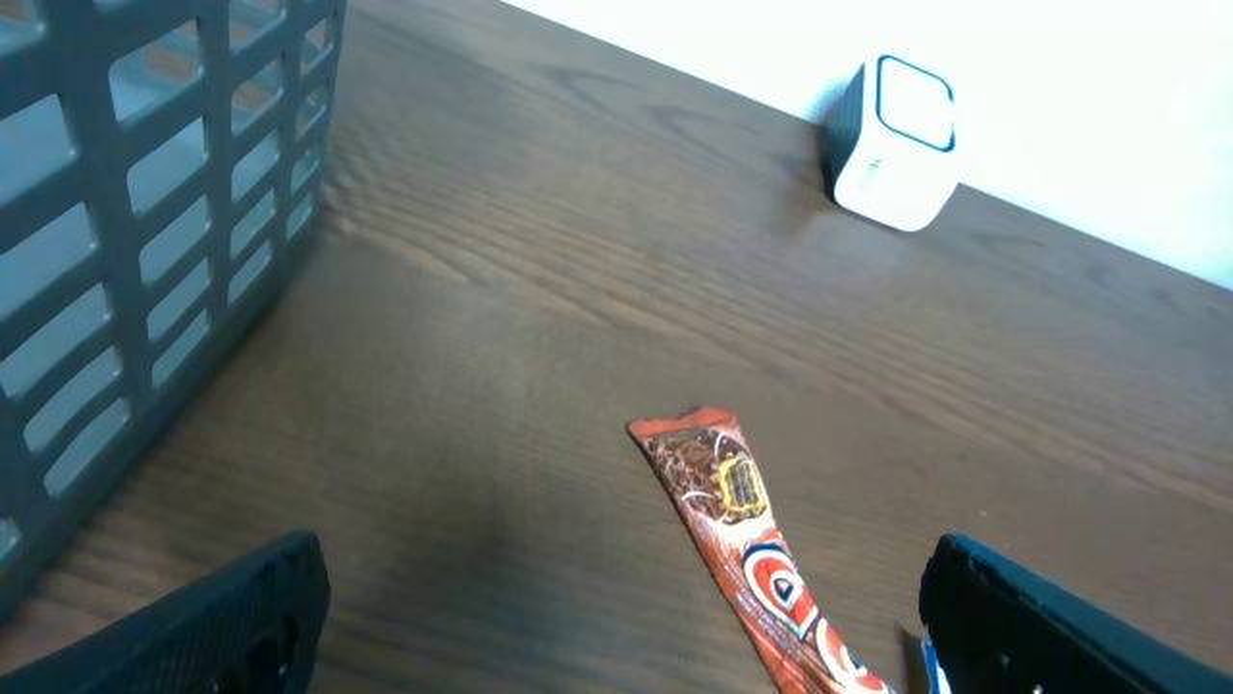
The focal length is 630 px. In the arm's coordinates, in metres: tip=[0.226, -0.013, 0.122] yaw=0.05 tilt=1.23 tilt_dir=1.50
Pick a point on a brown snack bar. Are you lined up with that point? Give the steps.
Brown snack bar: pixel (696, 446)
Spot straight below the gripper: below the picture
Error right in the picture ≈ 0.076 m
Error up in the picture ≈ 0.113 m
Picture right, in the arm's axes = (cos(yaw), sin(yaw)) = (cos(0.05), sin(0.05)) = (0.999, 0.050)
Picture up, in the arm's axes = (-sin(yaw), cos(yaw)) = (-0.050, 0.999)
Move = error right * picture right + error up * picture up = 0.076 * (0.999, 0.050) + 0.113 * (-0.050, 0.999) = (0.070, 0.117) m
New position = tip + move = (0.226, -0.013) + (0.070, 0.117) = (0.296, 0.104) m
Distance to move = sqrt(0.070^2 + 0.117^2) = 0.136 m
Lined up (within 0.02 m)? 0.136 >= 0.02, so no
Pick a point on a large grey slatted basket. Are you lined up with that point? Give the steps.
Large grey slatted basket: pixel (164, 93)
Spot straight below the gripper: below the picture
Error right in the picture ≈ -0.103 m
Error up in the picture ≈ 0.088 m
Picture right, in the arm's axes = (cos(yaw), sin(yaw)) = (cos(0.05), sin(0.05)) = (0.999, 0.050)
Picture up, in the arm's axes = (-sin(yaw), cos(yaw)) = (-0.050, 0.999)
Move = error right * picture right + error up * picture up = -0.103 * (0.999, 0.050) + 0.088 * (-0.050, 0.999) = (-0.107, 0.083) m
New position = tip + move = (0.226, -0.013) + (-0.107, 0.083) = (0.119, 0.070) m
Distance to move = sqrt((-0.107)^2 + 0.083^2) = 0.135 m
Lined up (within 0.02 m)? 0.135 >= 0.02, so no
